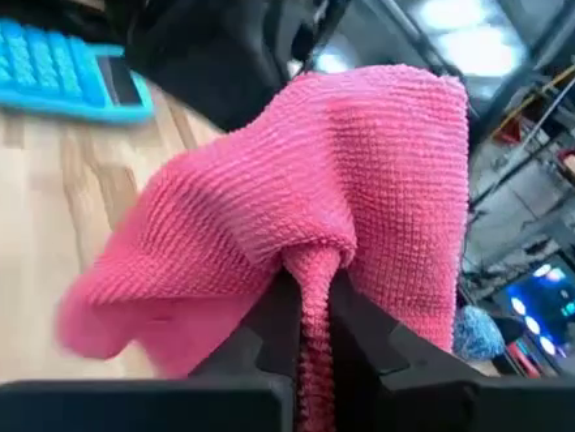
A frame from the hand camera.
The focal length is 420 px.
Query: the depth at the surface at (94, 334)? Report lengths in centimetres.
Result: Roughly 9.6 cm.
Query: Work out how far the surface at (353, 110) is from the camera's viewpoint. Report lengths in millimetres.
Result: Approximately 91 mm.
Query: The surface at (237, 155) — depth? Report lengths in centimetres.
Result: 9.0 cm.
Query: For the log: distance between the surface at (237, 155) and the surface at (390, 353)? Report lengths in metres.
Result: My estimate is 0.050 m.
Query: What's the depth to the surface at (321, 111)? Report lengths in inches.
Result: Estimated at 3.6 in.
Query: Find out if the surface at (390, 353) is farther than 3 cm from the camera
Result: Yes.
